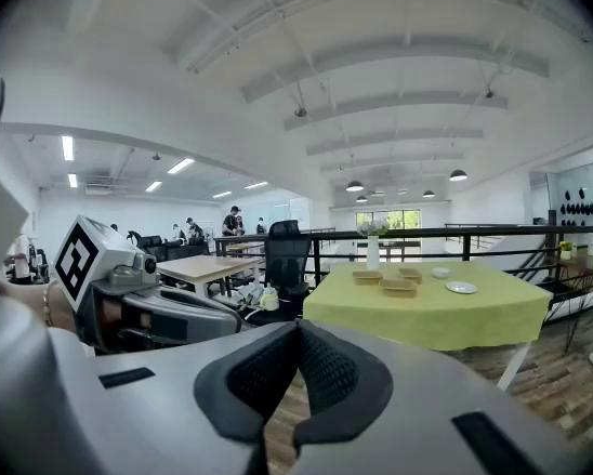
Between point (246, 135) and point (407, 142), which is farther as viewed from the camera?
point (407, 142)

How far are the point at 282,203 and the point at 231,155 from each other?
143.12 inches

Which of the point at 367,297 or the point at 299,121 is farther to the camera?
the point at 299,121

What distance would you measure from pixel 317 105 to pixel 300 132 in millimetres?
1055

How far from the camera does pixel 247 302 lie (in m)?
1.243

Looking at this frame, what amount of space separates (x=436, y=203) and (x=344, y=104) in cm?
568.7

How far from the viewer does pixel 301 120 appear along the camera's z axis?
353.9 centimetres

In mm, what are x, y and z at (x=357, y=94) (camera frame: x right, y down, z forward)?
(1291, -3047, 2707)

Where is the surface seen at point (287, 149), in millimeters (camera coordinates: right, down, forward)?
(-258, -2431, 4220)

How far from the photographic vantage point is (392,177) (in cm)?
606.3

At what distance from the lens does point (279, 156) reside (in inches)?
155.22

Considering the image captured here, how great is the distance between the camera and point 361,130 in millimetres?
3874

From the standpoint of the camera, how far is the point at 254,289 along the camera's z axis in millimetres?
1311

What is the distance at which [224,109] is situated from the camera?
7.565ft

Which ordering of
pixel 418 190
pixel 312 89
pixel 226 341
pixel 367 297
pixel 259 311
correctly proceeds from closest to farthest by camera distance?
pixel 226 341 < pixel 367 297 < pixel 259 311 < pixel 312 89 < pixel 418 190

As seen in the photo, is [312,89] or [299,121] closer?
[312,89]

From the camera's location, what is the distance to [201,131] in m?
2.040

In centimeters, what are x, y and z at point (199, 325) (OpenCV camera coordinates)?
(-7.8, 7.1, 11.2)

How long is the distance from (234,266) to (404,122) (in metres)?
5.013

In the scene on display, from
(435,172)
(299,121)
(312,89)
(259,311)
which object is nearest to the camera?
(259,311)

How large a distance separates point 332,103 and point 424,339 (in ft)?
13.871

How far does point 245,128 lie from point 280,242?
2673 mm

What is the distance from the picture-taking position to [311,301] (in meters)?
0.682
